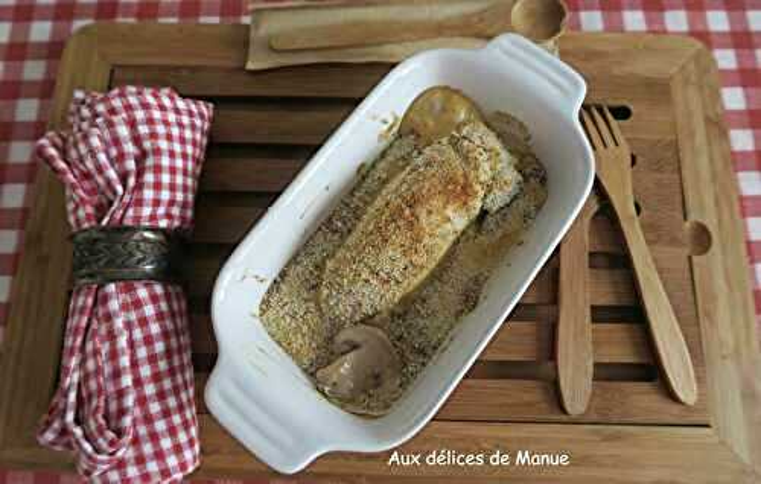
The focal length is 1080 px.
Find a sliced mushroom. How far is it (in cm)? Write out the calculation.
Location: (361, 366)
Edges: (321, 390), (393, 347)
Size in the image = sqrt((393 - 321)^2 + (390 - 347)^2) = 84 px
Actual size: about 4.1 cm
Depth = focal length * actual size / size in the image = 1080 * 4.1 / 84 = 52.7 cm
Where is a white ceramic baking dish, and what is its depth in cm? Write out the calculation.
Location: (279, 235)
Edges: (239, 439), (553, 58)
Size in the image = sqrt((553 - 239)^2 + (439 - 58)^2) = 494 px
Actual size: about 24.3 cm
Depth = focal length * actual size / size in the image = 1080 * 24.3 / 494 = 53.1 cm
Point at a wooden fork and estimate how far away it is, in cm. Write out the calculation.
Location: (640, 253)
Edges: (594, 110), (688, 402)
Size in the image = sqrt((688 - 594)^2 + (402 - 110)^2) = 307 px
Actual size: about 16.1 cm
Depth = focal length * actual size / size in the image = 1080 * 16.1 / 307 = 56.6 cm
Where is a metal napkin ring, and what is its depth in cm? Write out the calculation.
Location: (127, 254)
Edges: (73, 257), (181, 251)
Size in the image = sqrt((181 - 73)^2 + (257 - 251)^2) = 108 px
Actual size: about 5.4 cm
Depth = focal length * actual size / size in the image = 1080 * 5.4 / 108 = 54.0 cm
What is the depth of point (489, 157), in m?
0.564
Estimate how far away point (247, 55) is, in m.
0.607
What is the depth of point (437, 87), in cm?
56.8
